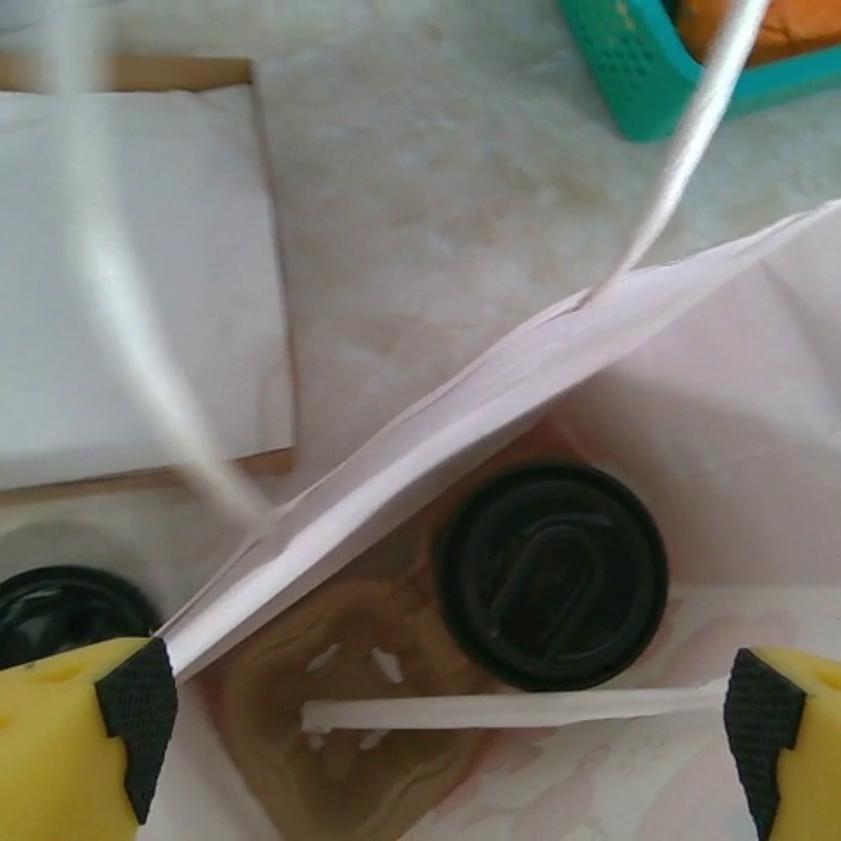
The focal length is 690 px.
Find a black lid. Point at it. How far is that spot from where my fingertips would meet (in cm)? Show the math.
Where the fingertips would meet: at (451, 677), depth ≈ 9.4 cm
Black lid: at (587, 608), depth ≈ 26.2 cm
Ahead = object depth - fingertip depth = 26.2 - 9.4 = 16.8 cm
Right of the fingertips ≈ 5.3 cm
Down from the fingertips ≈ 3.5 cm
Distance = √(ahead² + right² + down²) = √(16.8² + 5.3² + 3.5²) = 18.0 cm
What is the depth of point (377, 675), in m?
0.324
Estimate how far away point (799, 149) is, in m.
0.485
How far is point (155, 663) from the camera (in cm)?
9.0
